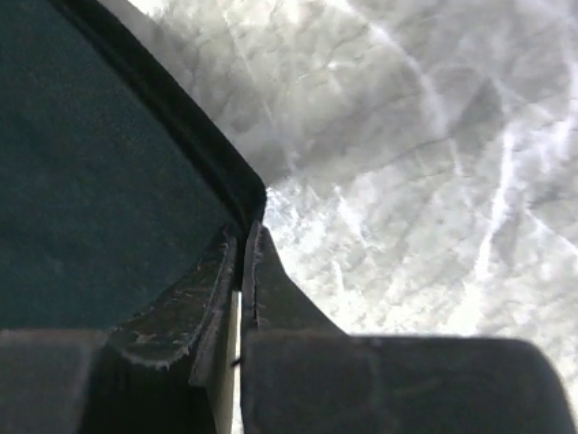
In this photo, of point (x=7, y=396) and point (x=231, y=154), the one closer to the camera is point (x=7, y=396).
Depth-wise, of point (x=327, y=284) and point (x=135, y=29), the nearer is point (x=135, y=29).
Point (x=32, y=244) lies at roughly 181 millimetres from the camera.
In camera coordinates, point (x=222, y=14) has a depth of 148 millimetres.
